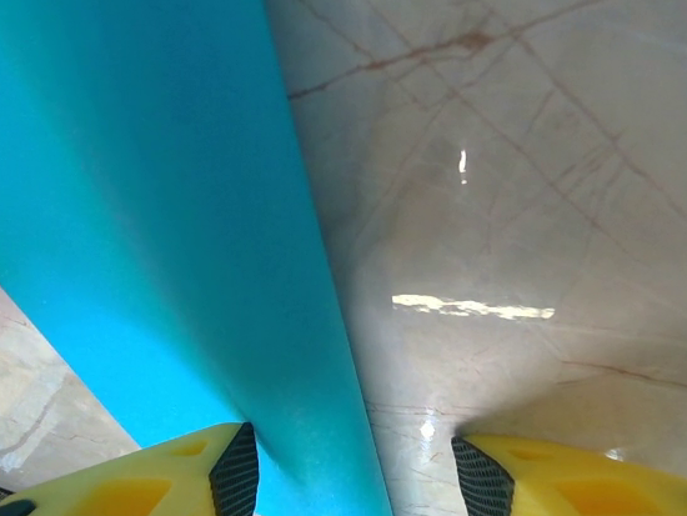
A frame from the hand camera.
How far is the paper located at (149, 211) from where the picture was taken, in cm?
6.6 cm.
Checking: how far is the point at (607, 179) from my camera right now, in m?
0.046 m.
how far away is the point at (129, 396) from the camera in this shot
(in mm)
131 mm.
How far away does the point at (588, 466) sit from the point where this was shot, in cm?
6.9 cm.
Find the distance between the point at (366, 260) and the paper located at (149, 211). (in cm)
3.0 cm.
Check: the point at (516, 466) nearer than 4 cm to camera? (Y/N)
N.
